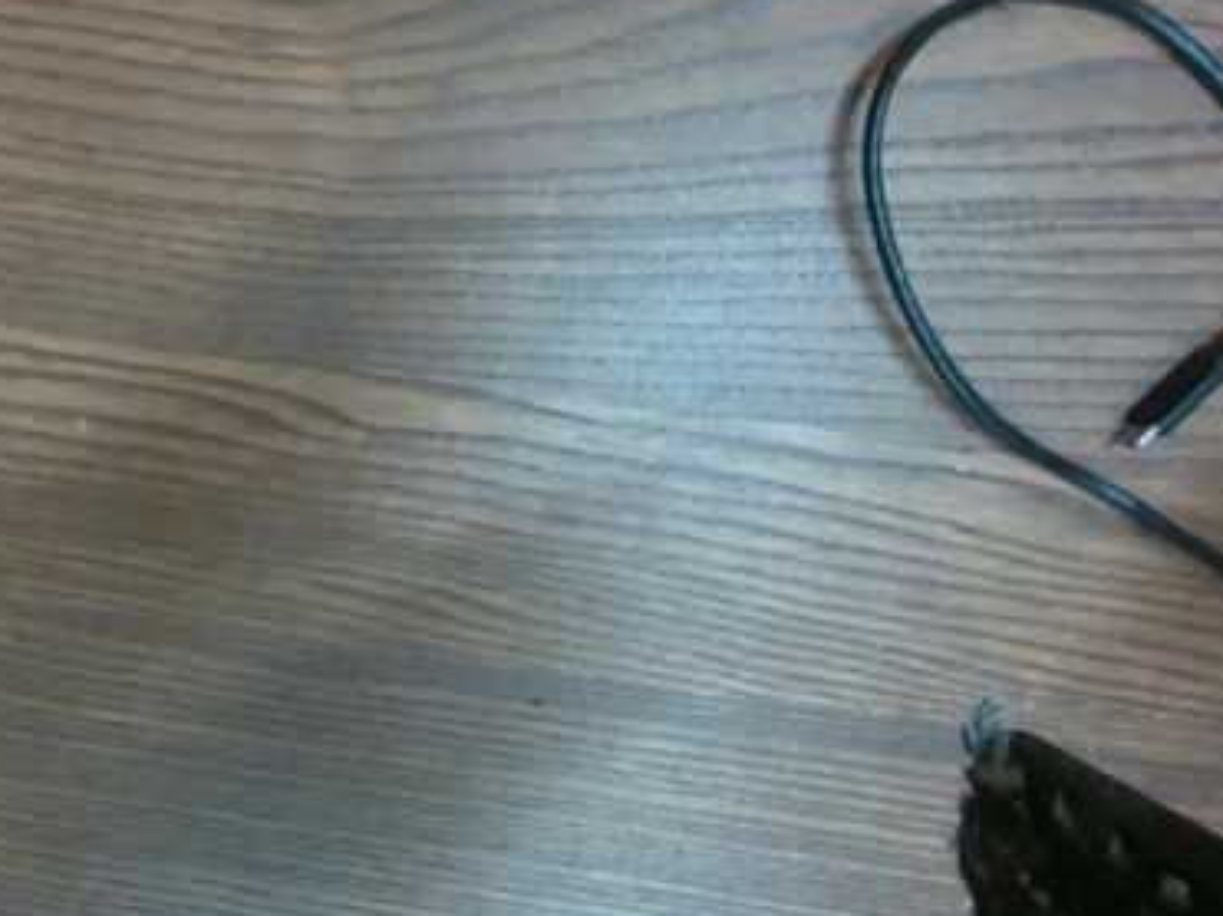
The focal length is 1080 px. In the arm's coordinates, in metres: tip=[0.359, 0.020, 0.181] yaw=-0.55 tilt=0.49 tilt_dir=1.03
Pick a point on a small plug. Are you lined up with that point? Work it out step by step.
Small plug: at (1198, 373)
Going straight down, the gripper lands at: (455, 549)
Gap right in the picture ~ 0.195 m
Gap up in the picture ~ 0.048 m
Picture right, in the arm's axes = (cos(yaw), sin(yaw)) = (cos(-0.55), sin(-0.55)) = (0.853, -0.523)
Picture up, in the arm's axes = (-sin(yaw), cos(yaw)) = (0.523, 0.853)
Move = gap right * picture right + gap up * picture up = 0.195 * (0.853, -0.523) + 0.048 * (0.523, 0.853) = (0.191, -0.061) m
New position = tip + move = (0.359, 0.020) + (0.191, -0.061) = (0.550, -0.041) m
Length of the move = sqrt(0.191**2 + (-0.061)**2) = 0.201 m
Lined up (within 0.02 m)? 0.201 >= 0.02, so no
